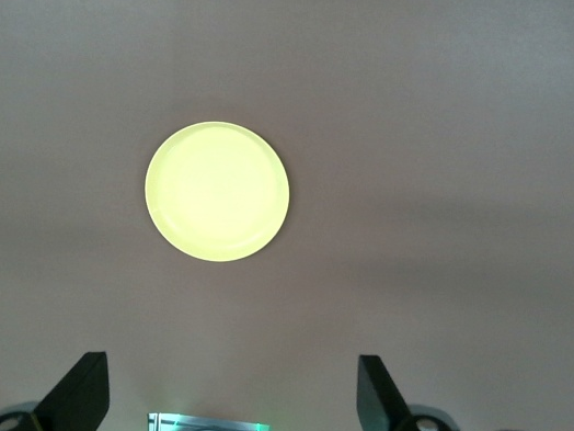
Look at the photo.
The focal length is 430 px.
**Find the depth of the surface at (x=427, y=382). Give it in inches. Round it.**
26 inches

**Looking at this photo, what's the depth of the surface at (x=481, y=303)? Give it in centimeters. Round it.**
61 centimeters

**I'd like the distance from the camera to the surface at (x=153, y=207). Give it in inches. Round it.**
22 inches

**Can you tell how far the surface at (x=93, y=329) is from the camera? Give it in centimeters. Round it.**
62 centimeters

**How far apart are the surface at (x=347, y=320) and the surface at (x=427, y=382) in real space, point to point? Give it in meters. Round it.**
0.16 meters

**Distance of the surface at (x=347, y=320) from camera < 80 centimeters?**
yes

